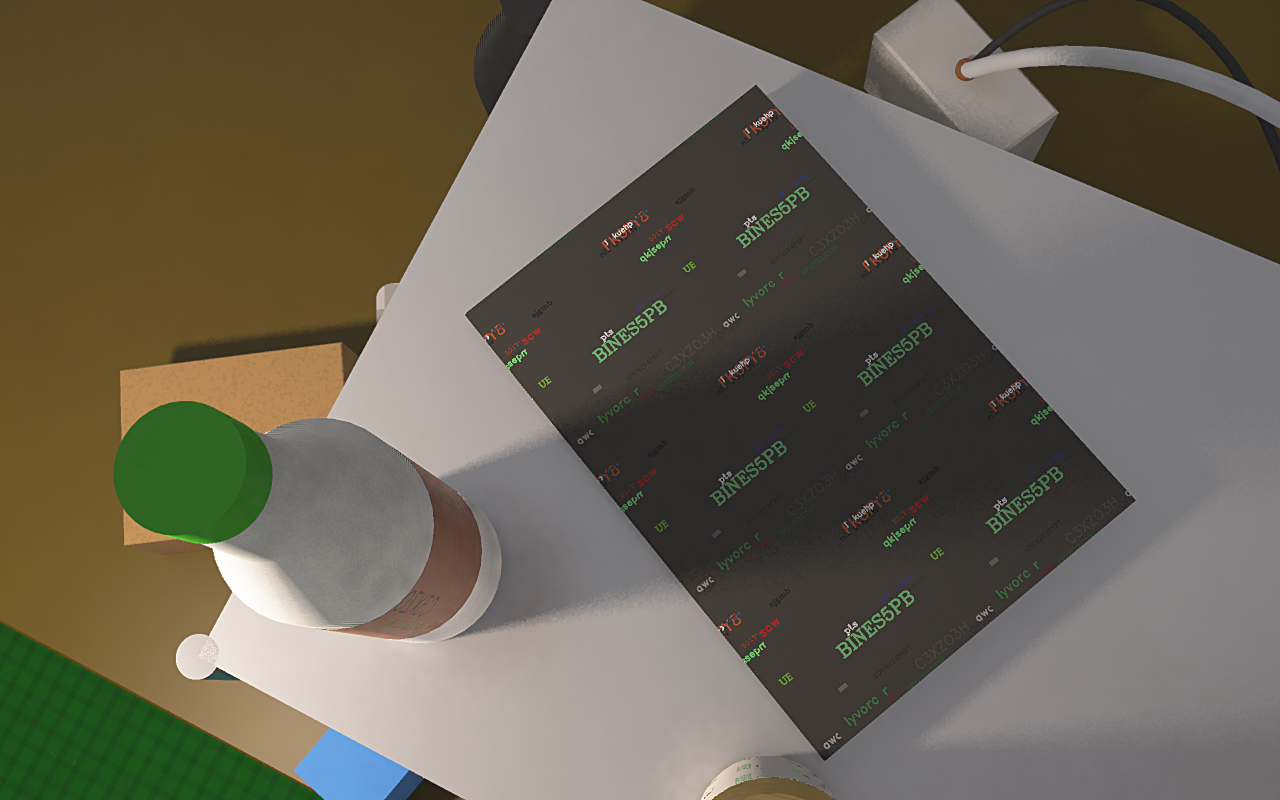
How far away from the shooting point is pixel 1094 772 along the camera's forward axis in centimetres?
48.6

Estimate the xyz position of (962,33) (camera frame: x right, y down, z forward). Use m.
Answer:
(0.214, -0.244, 0.897)

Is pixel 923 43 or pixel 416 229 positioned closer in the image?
pixel 923 43

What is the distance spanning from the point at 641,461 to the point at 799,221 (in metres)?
0.113

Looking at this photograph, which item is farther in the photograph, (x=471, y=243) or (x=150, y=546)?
(x=150, y=546)

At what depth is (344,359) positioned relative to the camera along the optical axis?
0.907m

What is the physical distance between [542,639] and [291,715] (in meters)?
0.474

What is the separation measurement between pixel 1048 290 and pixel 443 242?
24.1cm

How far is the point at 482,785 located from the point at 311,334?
545 mm

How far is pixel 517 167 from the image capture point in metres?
0.553

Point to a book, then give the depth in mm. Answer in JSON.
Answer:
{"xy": [797, 418], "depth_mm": 511}

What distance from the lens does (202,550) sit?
94.8 centimetres

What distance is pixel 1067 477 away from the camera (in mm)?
499

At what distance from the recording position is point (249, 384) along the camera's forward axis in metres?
0.904

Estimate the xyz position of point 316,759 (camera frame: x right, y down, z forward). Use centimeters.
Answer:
(-20.2, 22.4, 84.2)

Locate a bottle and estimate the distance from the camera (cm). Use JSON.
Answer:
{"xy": [313, 521], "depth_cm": 34.2}

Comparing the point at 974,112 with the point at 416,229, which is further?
the point at 416,229

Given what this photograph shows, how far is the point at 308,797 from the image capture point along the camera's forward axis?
1831 millimetres

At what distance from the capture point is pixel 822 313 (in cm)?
51.9
